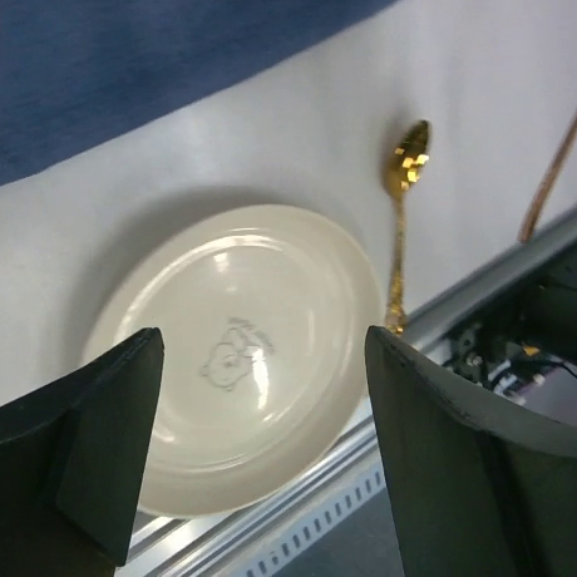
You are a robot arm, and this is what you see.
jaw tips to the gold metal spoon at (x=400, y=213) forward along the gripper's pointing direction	17.2 cm.
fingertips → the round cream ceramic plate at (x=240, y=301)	14.3 cm.
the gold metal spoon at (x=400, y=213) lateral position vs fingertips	9.6 cm right.
